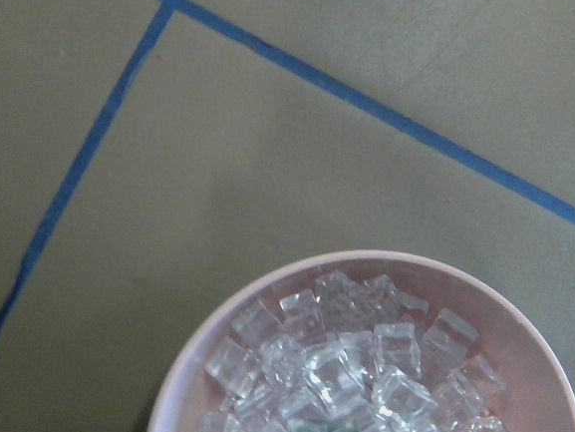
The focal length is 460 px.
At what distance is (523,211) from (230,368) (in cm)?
23.0

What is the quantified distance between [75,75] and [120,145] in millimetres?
60

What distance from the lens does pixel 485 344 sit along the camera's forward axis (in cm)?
26.7

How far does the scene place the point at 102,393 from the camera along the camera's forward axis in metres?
0.314

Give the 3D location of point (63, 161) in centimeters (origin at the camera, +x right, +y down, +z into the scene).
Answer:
(-15.8, -3.9, 32.4)

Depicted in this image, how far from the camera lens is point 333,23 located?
0.335m

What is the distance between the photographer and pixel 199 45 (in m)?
0.332

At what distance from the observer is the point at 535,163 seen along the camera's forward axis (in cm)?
33.2

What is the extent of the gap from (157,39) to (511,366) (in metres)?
0.312

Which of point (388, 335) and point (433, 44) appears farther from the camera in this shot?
point (433, 44)

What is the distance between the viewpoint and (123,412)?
313mm

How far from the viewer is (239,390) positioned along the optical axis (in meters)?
0.260

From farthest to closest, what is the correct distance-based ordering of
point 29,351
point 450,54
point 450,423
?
1. point 450,54
2. point 29,351
3. point 450,423

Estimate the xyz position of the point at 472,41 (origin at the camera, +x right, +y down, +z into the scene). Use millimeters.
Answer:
(134, -126, 337)

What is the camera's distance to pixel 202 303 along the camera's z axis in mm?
319

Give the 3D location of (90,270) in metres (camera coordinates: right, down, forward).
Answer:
(-0.137, 0.038, 0.319)

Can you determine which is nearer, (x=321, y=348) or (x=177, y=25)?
(x=321, y=348)

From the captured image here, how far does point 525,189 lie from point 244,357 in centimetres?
22.8

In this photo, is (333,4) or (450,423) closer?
(450,423)

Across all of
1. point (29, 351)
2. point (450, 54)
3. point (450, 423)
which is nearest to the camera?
point (450, 423)

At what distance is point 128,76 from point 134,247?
122 millimetres

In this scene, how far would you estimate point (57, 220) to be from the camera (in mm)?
321

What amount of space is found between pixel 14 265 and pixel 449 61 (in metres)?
0.341
